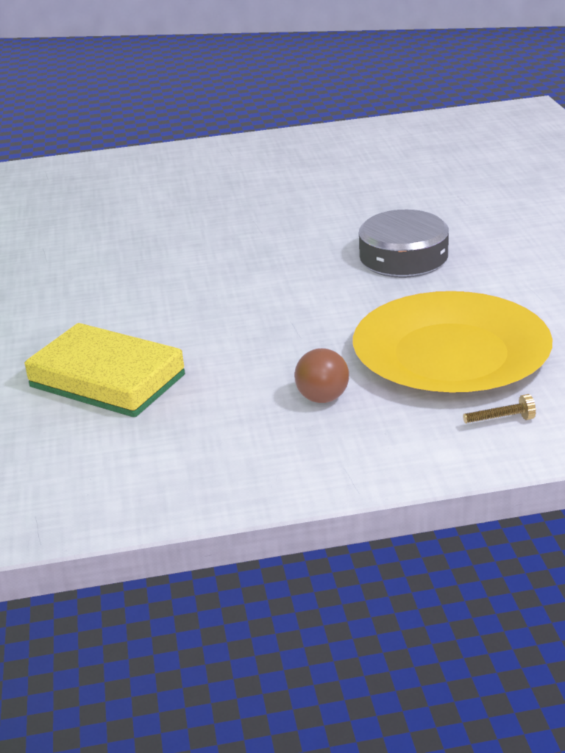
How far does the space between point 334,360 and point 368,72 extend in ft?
9.548

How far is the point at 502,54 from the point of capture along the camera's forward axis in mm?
3650

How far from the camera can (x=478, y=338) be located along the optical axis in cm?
92.5

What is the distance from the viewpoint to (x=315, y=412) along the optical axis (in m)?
0.855

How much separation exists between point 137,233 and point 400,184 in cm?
29.5

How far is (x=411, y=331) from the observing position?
37.06 inches

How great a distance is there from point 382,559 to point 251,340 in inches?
29.66

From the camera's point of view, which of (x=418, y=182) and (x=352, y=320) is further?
(x=418, y=182)

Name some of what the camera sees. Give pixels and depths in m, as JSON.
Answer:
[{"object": "can", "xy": [404, 243], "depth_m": 1.015}, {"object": "plate", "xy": [452, 341], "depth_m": 0.923}]

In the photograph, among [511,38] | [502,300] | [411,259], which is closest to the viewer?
[502,300]

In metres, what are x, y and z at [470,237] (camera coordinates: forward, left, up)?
(1.096, -0.186, 0.138)

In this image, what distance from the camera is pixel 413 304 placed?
3.153 feet

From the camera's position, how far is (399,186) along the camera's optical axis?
3.986ft

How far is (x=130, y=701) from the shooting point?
1.428 metres

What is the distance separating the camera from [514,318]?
3.057ft

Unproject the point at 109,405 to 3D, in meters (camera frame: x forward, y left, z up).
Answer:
(0.872, 0.137, -0.023)

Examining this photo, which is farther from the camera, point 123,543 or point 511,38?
point 511,38

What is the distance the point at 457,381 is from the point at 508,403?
1.78 inches
